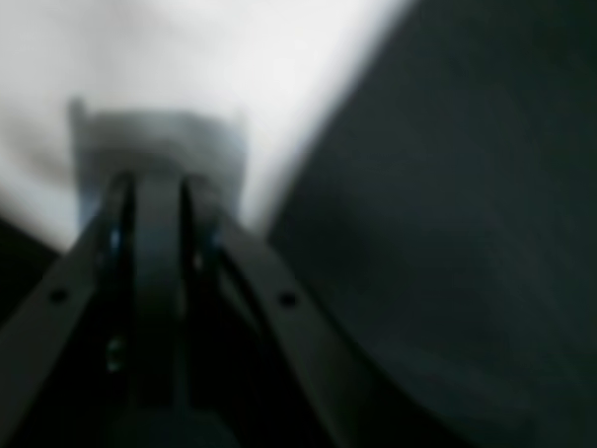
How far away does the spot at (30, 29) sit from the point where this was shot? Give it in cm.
The camera is 11.6 cm from the spot at (30, 29).
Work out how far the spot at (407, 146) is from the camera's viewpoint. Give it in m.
Estimated at 0.126 m.
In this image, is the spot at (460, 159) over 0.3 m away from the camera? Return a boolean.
False
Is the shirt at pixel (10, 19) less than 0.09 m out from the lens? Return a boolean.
False
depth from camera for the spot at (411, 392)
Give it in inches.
Depth: 5.5 in.
